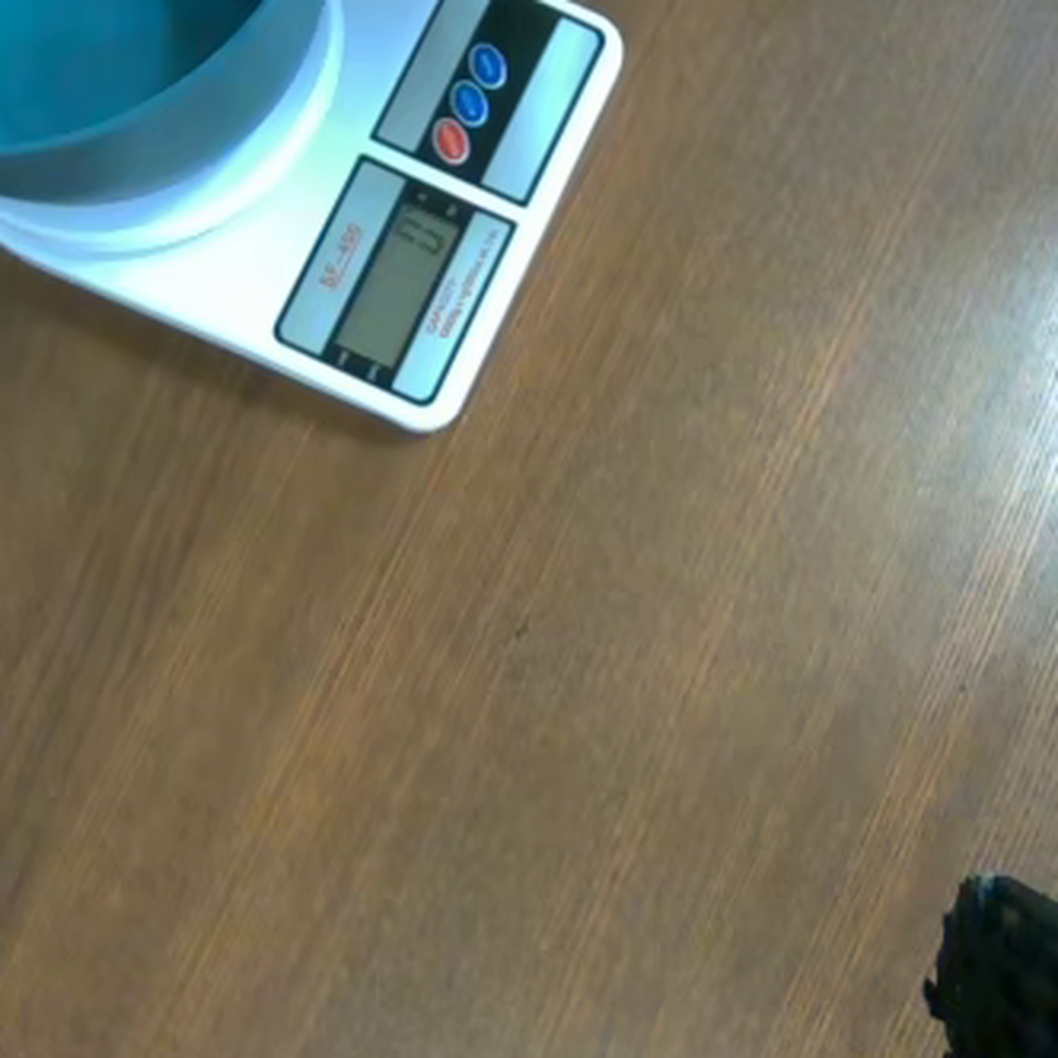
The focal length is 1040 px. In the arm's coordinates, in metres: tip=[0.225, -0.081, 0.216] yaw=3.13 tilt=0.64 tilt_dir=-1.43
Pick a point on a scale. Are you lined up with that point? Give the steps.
Scale: pixel (333, 253)
Going straight down, the gripper lands at: (555, 793)
Gap right in the image ≈ -0.070 m
Gap up in the image ≈ 0.168 m
Image right, in the arm's axes = (cos(yaw), sin(yaw)) = (cos(3.13), sin(3.13)) = (-1.000, 0.012)
Image up, in the arm's axes = (-sin(yaw), cos(yaw)) = (-0.012, -1.000)
Move = gap right × image right + gap up × image up = -0.070 × (-1.000, 0.012) + 0.168 × (-0.012, -1.000) = (0.068, -0.169) m
Goal = tip + move = (0.225, -0.081) + (0.068, -0.169) = (0.293, -0.250) m
Length of the move = √(0.068² + (-0.169)²) = 0.182 m
Lined up (within 0.02 m)? 0.182 ≥ 0.02, so no
